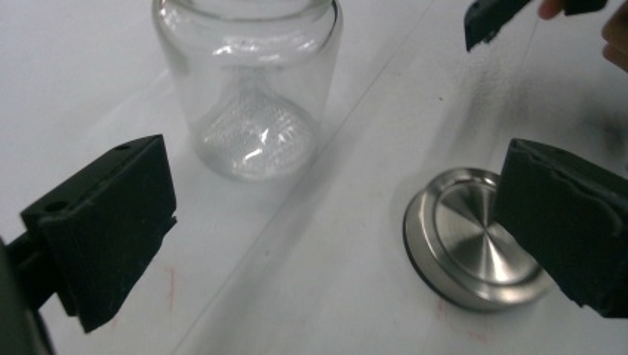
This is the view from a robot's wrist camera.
### Estimate depth: pixel (467, 283).
0.144 m

### distance from camera to the jar @ (248, 89)?
0.213 m

### I need to know: is the lid @ (467, 247) nearer the camera than pixel (88, 14) is?
yes

### What's the z-distance of pixel (268, 111) from the camera?
0.205 m

### From the camera's viewpoint, is pixel (394, 219) closer in than pixel (128, 80)?
yes

### Estimate how far from the lens pixel (451, 312) is.
0.153 m

